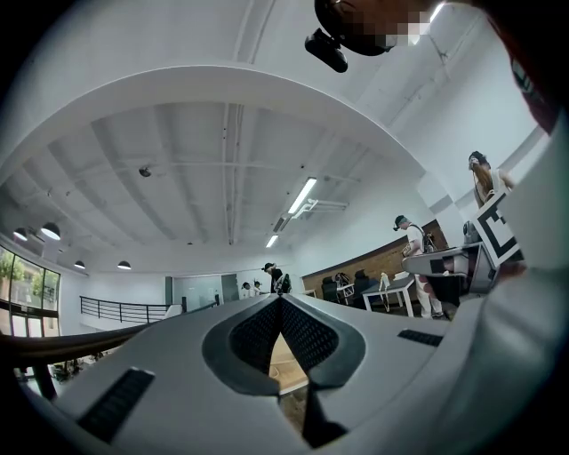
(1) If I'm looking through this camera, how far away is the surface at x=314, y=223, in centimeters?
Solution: 463.4 cm
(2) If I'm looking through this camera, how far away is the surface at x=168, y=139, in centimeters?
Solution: 148.3 cm
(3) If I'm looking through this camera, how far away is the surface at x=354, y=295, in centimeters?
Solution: 237.1 cm
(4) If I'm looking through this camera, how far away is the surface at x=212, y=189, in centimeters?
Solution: 275.9 cm
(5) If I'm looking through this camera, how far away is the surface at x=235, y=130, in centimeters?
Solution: 168.7 cm
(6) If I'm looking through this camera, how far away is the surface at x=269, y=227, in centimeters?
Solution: 492.2 cm
